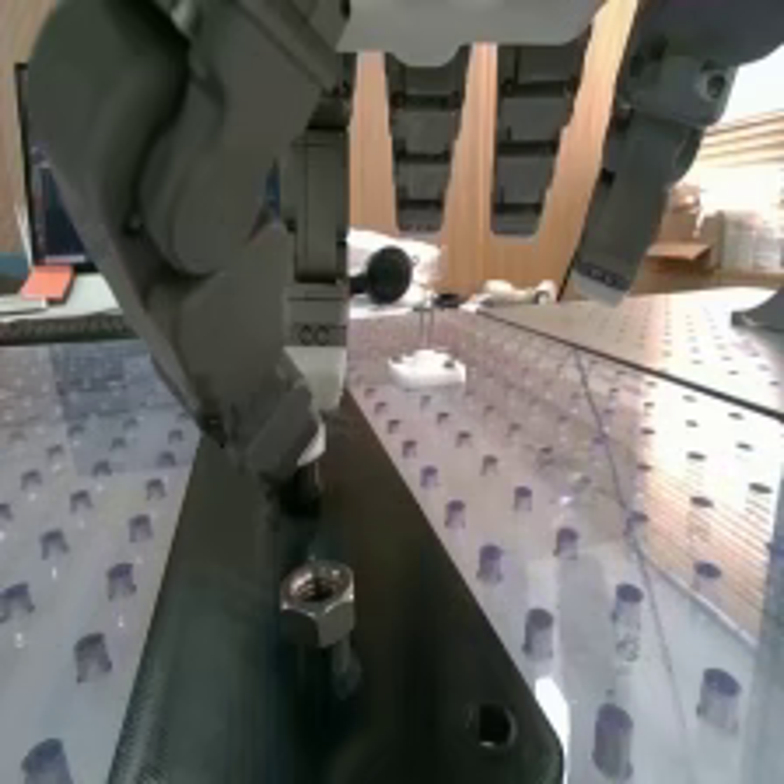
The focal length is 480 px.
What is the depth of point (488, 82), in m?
2.770
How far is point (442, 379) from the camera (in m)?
0.277
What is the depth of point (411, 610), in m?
0.103
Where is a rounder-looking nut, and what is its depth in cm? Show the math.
Location: (323, 617)
Opposite edges: (281, 603), (351, 603)
Span in pixels = 351 − 281 = 70 px
True span ≈ 1.2 cm
Distance = focal length × true span / span in pixels = 480 × 1.2 / 70 = 8.2 cm
